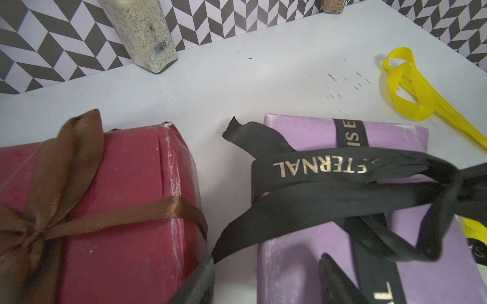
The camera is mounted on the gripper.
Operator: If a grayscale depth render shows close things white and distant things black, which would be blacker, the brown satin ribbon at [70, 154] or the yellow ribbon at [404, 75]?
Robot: the yellow ribbon
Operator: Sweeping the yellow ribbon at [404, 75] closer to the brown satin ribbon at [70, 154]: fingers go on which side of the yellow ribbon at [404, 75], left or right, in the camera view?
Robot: right
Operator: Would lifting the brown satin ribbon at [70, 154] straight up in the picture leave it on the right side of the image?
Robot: no
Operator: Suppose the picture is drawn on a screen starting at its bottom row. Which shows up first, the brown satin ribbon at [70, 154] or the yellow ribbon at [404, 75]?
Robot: the brown satin ribbon
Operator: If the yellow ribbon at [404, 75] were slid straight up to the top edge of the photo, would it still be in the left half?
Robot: no
